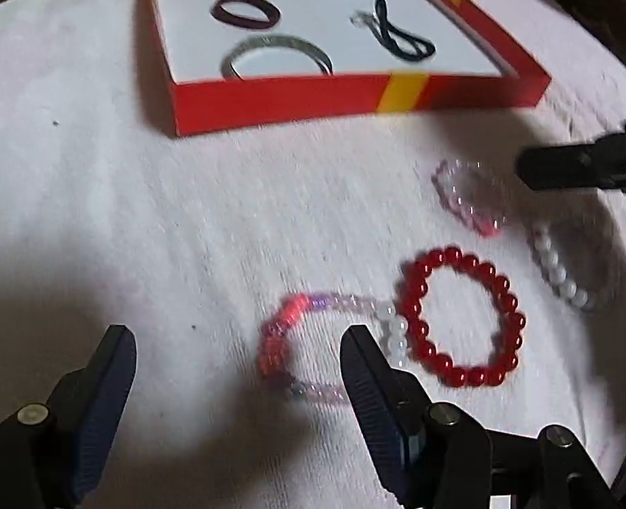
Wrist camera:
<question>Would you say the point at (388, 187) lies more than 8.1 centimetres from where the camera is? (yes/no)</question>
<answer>yes</answer>
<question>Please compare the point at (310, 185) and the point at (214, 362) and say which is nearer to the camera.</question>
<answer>the point at (214, 362)</answer>
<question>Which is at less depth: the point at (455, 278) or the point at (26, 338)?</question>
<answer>the point at (26, 338)</answer>
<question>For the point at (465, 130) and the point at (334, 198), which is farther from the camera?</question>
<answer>the point at (465, 130)</answer>
